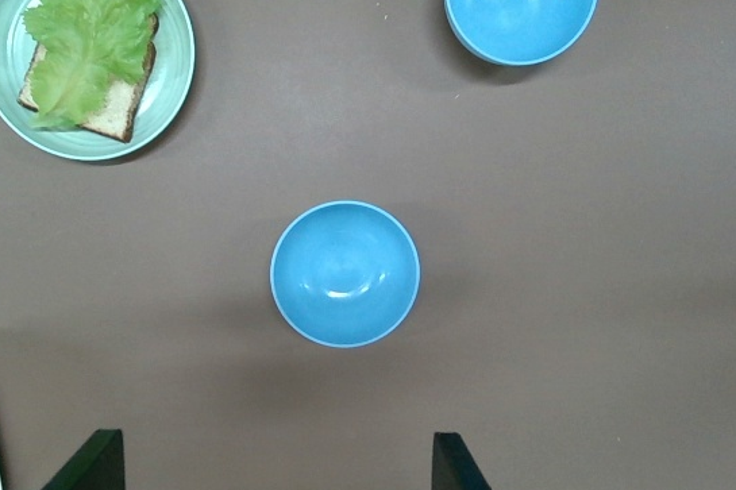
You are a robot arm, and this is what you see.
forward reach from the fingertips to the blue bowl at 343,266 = 0.351 m
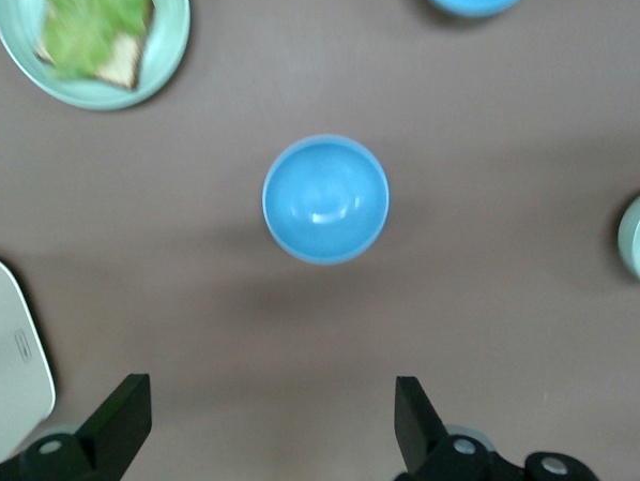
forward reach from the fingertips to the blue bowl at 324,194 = 0.325 m
